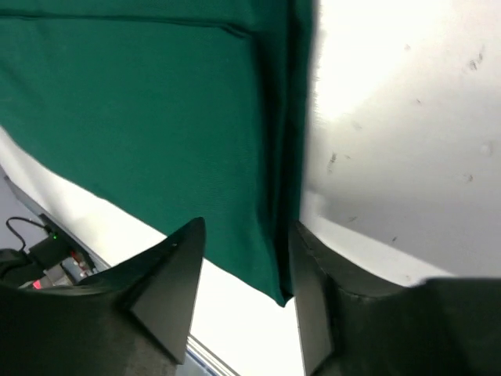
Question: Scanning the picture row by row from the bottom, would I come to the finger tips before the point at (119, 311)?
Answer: No.

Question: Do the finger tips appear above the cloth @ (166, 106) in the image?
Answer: No.

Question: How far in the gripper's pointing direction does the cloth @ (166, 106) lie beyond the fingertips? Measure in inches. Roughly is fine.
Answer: 2 in.

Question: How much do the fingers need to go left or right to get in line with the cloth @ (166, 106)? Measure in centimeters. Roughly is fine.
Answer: 4 cm left.

